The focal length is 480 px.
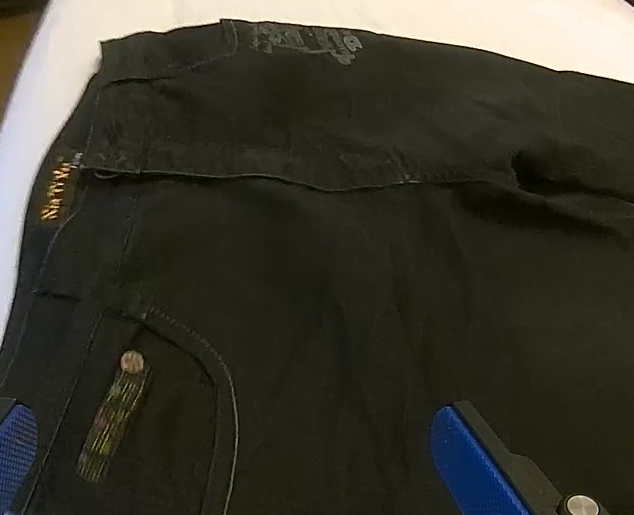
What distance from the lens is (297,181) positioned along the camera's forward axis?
10.45 inches

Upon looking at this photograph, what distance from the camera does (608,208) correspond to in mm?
308

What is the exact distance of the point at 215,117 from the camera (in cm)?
28.8

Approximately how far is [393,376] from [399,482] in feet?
0.157

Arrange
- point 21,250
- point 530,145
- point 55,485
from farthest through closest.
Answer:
point 530,145, point 21,250, point 55,485

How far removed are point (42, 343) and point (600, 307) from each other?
30.4cm

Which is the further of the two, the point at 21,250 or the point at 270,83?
the point at 270,83

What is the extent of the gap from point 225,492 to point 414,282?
0.448ft

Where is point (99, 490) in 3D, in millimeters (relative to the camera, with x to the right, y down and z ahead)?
(-78, 88, 149)

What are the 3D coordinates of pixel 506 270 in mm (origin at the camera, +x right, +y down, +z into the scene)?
(109, 7, 257)

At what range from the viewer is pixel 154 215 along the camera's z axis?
23.2cm

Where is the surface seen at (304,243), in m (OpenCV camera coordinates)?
(-0.006, -0.007, 0.240)

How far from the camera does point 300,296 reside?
0.725 ft

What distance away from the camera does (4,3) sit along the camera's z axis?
1.469 meters

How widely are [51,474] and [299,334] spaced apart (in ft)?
0.395

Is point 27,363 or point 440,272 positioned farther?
point 440,272

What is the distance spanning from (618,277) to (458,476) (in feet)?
0.813

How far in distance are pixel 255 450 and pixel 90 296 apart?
0.100 meters

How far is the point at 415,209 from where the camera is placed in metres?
0.271

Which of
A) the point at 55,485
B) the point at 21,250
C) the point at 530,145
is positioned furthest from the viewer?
the point at 530,145

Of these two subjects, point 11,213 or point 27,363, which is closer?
point 27,363

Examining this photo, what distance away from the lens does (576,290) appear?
0.259m

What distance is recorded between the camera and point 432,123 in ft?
1.059
